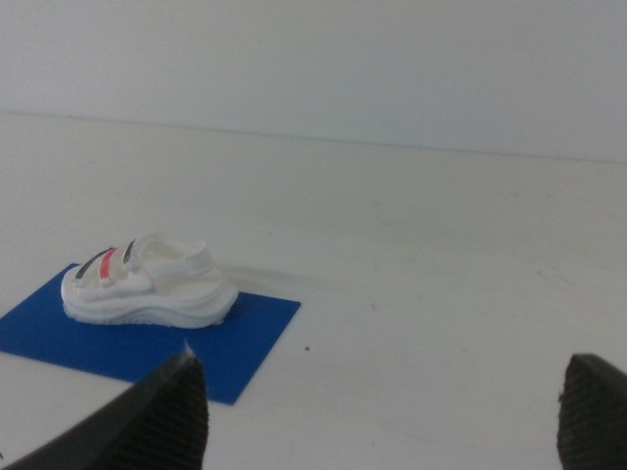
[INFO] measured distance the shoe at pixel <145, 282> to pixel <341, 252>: 154 millimeters
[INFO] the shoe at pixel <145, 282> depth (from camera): 384 millimeters
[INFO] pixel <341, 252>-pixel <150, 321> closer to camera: pixel <150, 321>
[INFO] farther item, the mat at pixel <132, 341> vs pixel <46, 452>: the mat at pixel <132, 341>
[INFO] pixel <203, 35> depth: 677 millimeters
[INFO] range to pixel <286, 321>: 403 millimeters
